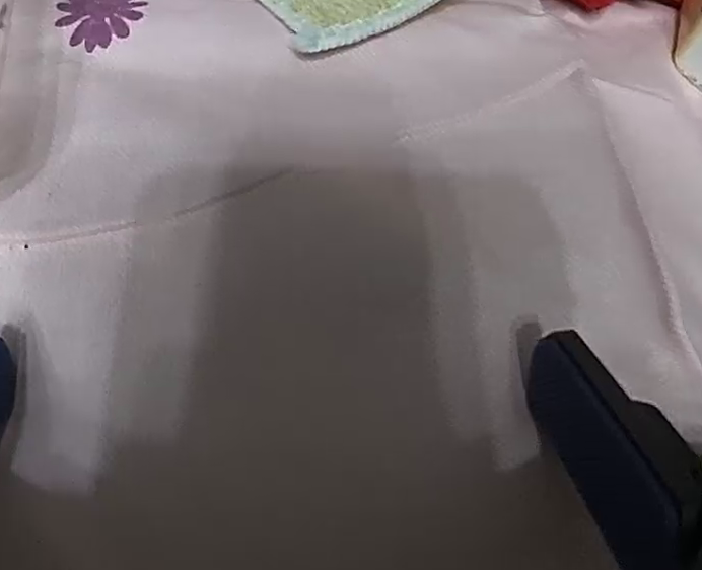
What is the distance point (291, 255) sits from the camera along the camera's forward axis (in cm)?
12.2

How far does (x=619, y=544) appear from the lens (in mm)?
82

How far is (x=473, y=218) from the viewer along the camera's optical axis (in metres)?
0.132

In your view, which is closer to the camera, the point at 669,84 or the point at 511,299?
the point at 511,299

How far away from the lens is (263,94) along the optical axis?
137 millimetres

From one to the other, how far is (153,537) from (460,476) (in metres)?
0.054

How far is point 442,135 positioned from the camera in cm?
14.0

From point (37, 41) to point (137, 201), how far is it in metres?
0.058

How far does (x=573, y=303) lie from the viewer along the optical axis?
127 mm

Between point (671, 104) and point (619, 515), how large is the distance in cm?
12.4

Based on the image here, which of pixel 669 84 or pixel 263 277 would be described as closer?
pixel 263 277

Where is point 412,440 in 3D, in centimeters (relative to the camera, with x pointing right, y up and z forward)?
(1.1, -2.9, 11.1)

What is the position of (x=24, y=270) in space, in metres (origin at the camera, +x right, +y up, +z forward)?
(-0.064, 0.001, 0.112)

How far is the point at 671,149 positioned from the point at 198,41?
0.128m

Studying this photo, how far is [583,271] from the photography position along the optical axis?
0.428 ft

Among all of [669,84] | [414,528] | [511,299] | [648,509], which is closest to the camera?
[648,509]

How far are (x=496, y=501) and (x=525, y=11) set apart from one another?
0.432 ft

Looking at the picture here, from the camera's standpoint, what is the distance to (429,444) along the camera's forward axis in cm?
11.1

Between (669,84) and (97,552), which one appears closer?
(97,552)

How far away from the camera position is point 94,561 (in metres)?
0.093

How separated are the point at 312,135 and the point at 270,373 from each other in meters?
0.054

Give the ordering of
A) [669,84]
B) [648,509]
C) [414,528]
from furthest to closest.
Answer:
[669,84]
[414,528]
[648,509]

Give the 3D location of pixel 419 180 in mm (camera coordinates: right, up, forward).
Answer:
(15, 22, 134)
